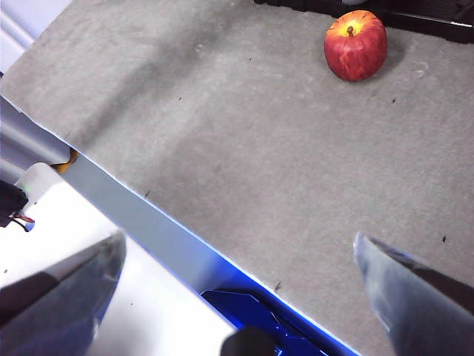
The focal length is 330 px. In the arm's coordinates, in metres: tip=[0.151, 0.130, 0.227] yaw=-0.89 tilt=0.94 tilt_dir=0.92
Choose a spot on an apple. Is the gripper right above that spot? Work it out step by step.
Apple: pixel (355, 44)
Spot straight below the gripper: (311, 318)
Error right in the image: about 0.080 m
Error up in the image: about 0.263 m
Image right, in the arm's axes = (cos(yaw), sin(yaw)) = (cos(-0.89), sin(-0.89)) = (0.629, -0.777)
Image up, in the arm's axes = (-sin(yaw), cos(yaw)) = (0.777, 0.629)
Move = error right * image right + error up * image up = 0.080 * (0.629, -0.777) + 0.263 * (0.777, 0.629) = (0.255, 0.103) m
Goal = tip + move = (0.151, 0.130) + (0.255, 0.103) = (0.406, 0.233) m
Length of the move = sqrt(0.255^2 + 0.103^2) = 0.275 m
Lined up (within 0.02 m)? 0.275 >= 0.02, so no
